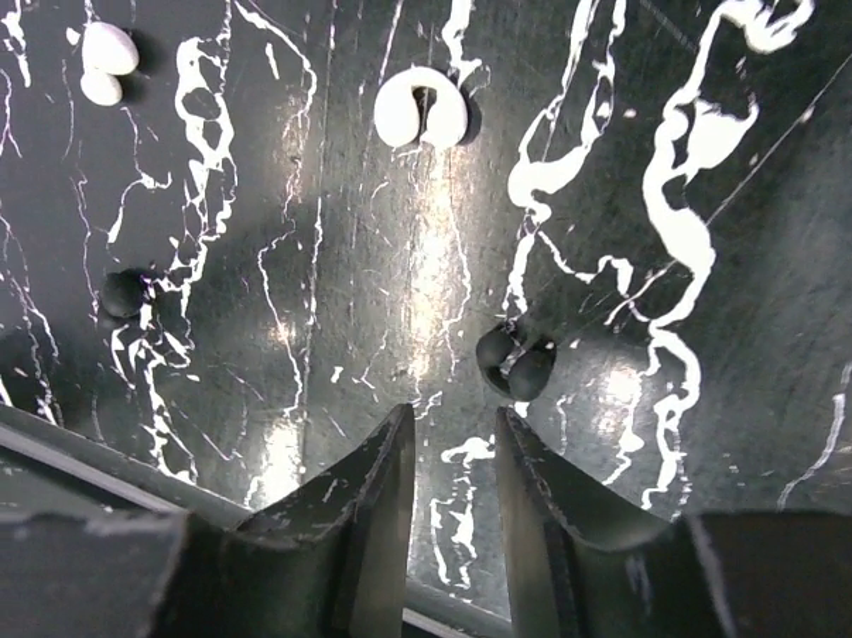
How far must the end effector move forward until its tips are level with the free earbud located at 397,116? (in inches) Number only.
3.1
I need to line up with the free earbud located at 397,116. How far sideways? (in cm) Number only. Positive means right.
-1.6
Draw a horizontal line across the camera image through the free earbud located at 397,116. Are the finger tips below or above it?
below
